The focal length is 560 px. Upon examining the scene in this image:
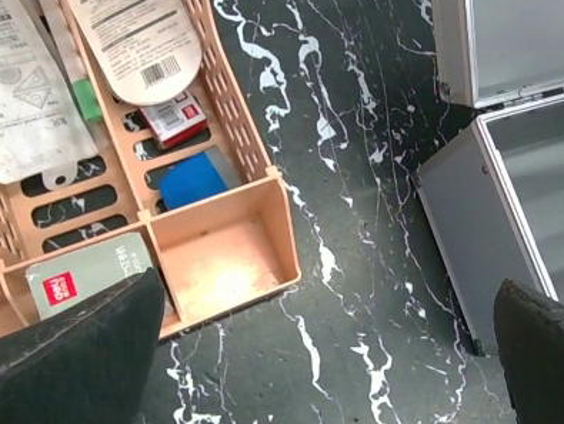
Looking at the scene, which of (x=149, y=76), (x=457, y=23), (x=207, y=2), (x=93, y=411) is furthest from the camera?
(x=149, y=76)

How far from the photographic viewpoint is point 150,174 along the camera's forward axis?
42.4cm

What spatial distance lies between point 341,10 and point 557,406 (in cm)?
44.3

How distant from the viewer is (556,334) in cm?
10.2

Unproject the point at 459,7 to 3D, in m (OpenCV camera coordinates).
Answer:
(0.107, -0.123, 0.328)

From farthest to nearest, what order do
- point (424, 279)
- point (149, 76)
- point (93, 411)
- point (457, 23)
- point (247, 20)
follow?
point (247, 20), point (424, 279), point (149, 76), point (457, 23), point (93, 411)

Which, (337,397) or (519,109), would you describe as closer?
(519,109)

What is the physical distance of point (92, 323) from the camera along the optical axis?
0.366 feet

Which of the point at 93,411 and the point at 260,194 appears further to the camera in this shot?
the point at 260,194

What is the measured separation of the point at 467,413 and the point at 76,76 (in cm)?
38.4

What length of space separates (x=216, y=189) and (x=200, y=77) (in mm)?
95

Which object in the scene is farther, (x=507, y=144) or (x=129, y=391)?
(x=507, y=144)

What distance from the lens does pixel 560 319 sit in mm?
104

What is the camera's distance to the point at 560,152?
48.7cm

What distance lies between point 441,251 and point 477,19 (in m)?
0.176

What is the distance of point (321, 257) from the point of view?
1.415ft

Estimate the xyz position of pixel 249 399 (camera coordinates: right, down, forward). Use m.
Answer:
(-0.023, 0.132, 0.398)

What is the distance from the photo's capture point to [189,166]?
1.331 ft

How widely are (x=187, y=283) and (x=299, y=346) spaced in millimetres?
93

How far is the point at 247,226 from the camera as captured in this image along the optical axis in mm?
425

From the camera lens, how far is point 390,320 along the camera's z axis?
42.7 centimetres

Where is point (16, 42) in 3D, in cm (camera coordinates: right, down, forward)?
(-18.4, -11.8, 40.4)

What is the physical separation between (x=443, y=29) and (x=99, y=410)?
0.315 metres
